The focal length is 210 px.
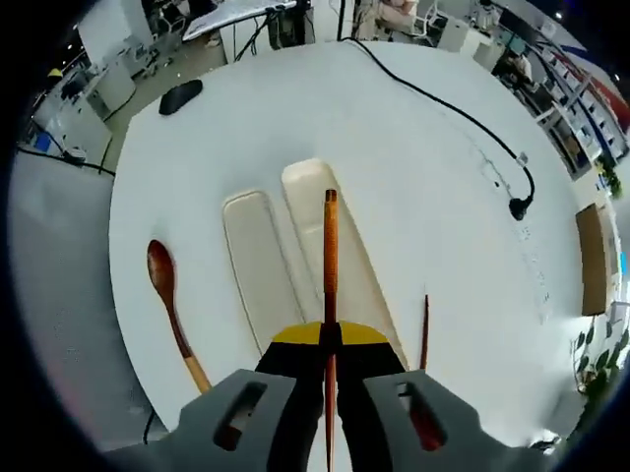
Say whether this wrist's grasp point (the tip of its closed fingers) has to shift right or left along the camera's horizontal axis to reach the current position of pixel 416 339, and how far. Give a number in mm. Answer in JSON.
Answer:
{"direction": "right", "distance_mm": 79}

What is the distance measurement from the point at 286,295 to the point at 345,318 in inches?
2.22

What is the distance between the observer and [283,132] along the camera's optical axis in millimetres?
245

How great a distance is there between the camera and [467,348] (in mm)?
167

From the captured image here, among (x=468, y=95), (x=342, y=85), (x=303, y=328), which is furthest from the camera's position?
(x=468, y=95)

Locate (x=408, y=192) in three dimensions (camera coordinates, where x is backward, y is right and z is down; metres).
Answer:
(-0.224, 0.094, -0.042)

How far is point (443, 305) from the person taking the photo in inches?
7.25

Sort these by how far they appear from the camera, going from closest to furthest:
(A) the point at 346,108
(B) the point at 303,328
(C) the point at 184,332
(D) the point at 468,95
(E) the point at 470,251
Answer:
(B) the point at 303,328 → (C) the point at 184,332 → (E) the point at 470,251 → (A) the point at 346,108 → (D) the point at 468,95

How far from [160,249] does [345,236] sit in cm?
19.8

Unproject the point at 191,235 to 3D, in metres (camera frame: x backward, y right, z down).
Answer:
(-0.194, -0.148, 0.007)

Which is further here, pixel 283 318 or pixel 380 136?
pixel 380 136

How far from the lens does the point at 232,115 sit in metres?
0.256

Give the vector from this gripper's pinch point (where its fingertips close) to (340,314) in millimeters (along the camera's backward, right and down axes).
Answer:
(-45, 1, 20)

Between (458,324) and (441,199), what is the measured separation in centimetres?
15.0

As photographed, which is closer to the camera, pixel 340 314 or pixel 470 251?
pixel 340 314

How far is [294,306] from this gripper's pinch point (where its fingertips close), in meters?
0.066

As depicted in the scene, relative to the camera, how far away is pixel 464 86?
349mm

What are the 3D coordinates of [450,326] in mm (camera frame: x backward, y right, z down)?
(-176, 133, 105)

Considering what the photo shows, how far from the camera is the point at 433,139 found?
258mm

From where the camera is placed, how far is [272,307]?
177mm

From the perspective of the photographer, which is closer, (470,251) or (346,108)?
(470,251)

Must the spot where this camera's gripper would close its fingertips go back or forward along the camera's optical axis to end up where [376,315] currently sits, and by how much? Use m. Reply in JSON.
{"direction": "forward", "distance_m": 0.043}

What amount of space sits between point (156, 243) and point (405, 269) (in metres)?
0.268

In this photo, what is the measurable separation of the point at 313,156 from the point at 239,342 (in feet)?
0.708

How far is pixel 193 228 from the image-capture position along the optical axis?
7.75 inches

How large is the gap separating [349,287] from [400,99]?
0.309m

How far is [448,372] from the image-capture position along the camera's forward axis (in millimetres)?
159
